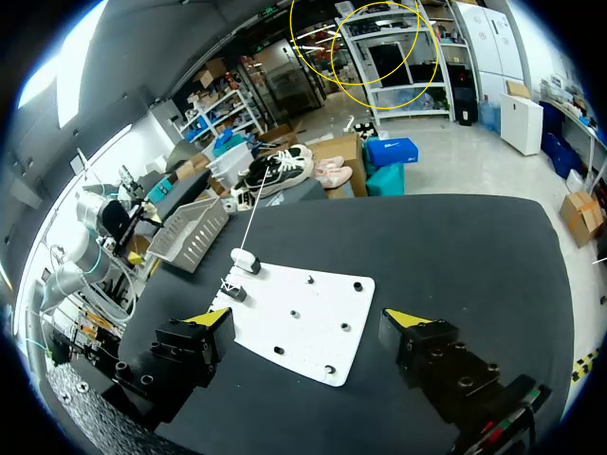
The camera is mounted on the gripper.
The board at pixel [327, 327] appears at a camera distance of 0.25 m.
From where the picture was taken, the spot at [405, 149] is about 1.09 m away.
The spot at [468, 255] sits 0.23 m from the camera.
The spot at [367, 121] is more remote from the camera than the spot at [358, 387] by 2.46 m.
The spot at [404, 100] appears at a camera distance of 2.15 m.
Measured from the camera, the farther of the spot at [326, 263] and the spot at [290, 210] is the spot at [290, 210].
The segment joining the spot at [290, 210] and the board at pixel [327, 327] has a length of 0.31 m.
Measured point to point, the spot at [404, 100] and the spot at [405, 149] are 1.93 m apart.
